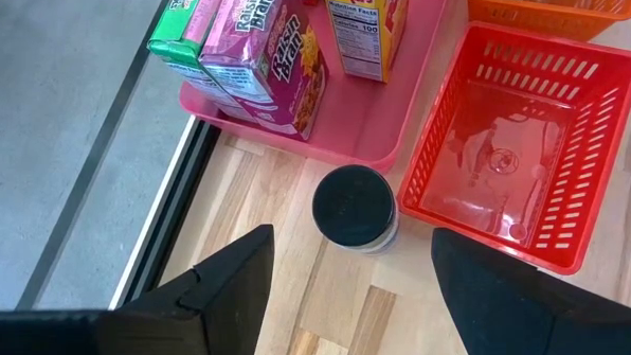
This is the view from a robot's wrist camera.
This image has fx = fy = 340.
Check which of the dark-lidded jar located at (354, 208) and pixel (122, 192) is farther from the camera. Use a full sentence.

Between the dark-lidded jar located at (354, 208) and pixel (122, 192), the object deeper in the scene is pixel (122, 192).

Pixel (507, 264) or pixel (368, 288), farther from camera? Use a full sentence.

When pixel (507, 264) and pixel (368, 288) are compared by camera distance, the farther is pixel (368, 288).

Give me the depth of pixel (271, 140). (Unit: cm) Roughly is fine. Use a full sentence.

Relative to the camera, pixel (271, 140) sits at a depth of 30 cm.

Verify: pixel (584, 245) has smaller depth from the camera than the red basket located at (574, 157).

Yes

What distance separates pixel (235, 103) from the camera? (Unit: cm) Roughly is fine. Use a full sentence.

Relative to the camera, pixel (235, 103) sits at a depth of 27 cm.

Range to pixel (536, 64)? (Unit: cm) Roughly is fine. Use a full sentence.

Relative to the camera, pixel (536, 64) sits at a depth of 25 cm.

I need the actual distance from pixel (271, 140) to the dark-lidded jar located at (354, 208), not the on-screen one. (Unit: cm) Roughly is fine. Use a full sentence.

As the crow flies, pixel (271, 140) to the dark-lidded jar located at (354, 208) is 14 cm.

